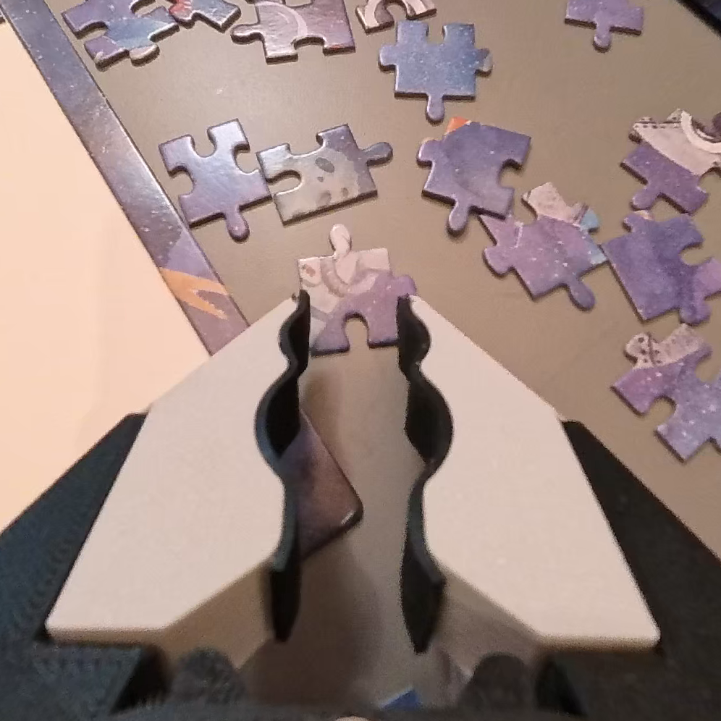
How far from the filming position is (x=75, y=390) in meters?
0.160

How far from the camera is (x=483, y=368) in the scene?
0.344 ft

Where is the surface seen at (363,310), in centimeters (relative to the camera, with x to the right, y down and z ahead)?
(0.1, -1.5, 17.0)

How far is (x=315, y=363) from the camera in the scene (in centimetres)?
16.5

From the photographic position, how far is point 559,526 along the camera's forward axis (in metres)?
0.076

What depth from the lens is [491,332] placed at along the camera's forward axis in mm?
170

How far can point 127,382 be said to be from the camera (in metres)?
0.161

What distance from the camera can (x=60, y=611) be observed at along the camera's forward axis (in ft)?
0.214

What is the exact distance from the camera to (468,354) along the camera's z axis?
0.110 meters

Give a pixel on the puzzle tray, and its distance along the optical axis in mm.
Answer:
[83, 79], 192 mm
